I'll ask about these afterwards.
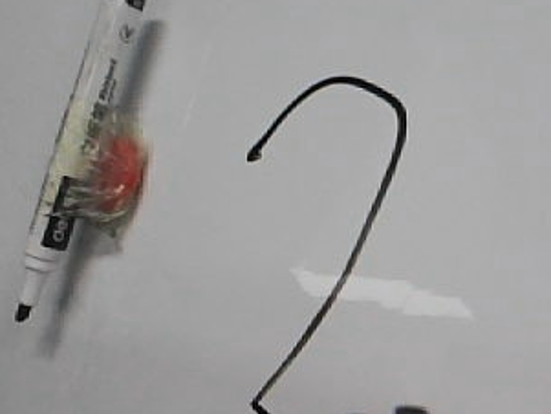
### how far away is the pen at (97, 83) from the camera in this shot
35.4 centimetres

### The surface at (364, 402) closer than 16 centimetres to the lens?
no

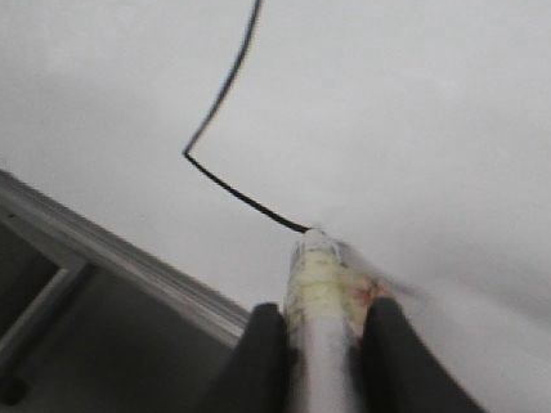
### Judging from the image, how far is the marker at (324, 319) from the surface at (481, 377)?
10.6 centimetres

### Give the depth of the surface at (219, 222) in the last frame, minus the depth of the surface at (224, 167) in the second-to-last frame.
-9.8 centimetres

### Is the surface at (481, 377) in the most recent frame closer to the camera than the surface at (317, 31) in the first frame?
yes

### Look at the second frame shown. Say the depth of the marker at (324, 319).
11.2 centimetres

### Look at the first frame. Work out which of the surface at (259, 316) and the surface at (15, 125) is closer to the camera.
the surface at (259, 316)

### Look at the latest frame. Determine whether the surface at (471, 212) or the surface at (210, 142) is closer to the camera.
the surface at (471, 212)

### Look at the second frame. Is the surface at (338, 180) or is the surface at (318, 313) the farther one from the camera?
the surface at (338, 180)

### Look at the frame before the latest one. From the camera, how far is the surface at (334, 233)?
29.7 centimetres

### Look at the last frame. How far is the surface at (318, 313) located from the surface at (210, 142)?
12.0 centimetres

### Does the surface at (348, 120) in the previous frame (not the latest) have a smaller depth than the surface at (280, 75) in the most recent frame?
no

